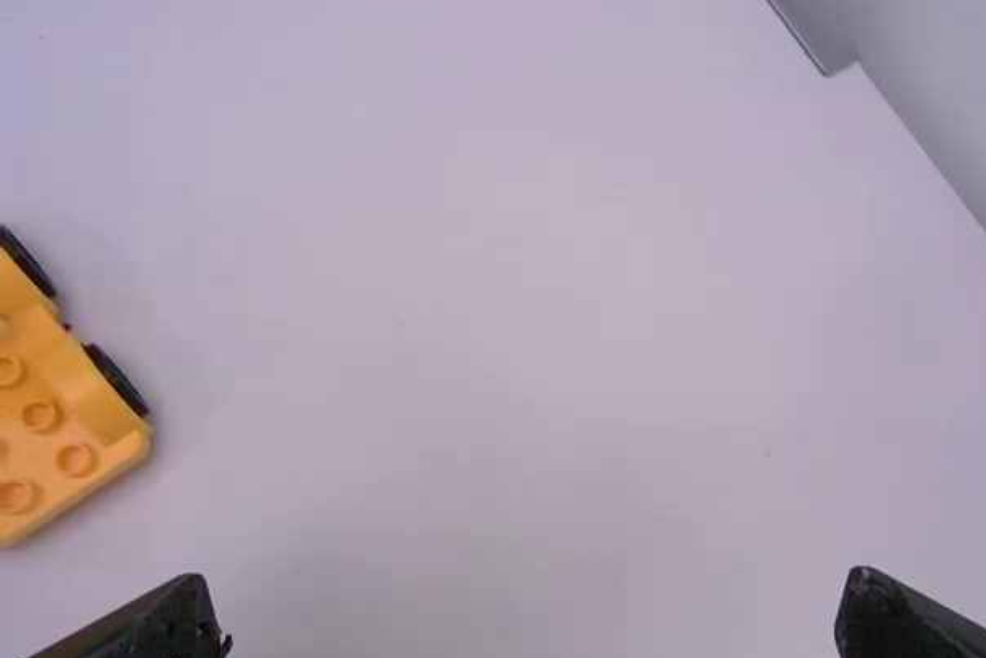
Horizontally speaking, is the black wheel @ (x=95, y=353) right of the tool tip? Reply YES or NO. NO
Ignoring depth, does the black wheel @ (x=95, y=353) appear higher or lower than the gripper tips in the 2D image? higher
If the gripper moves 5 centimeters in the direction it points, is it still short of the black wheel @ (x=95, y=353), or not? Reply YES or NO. YES
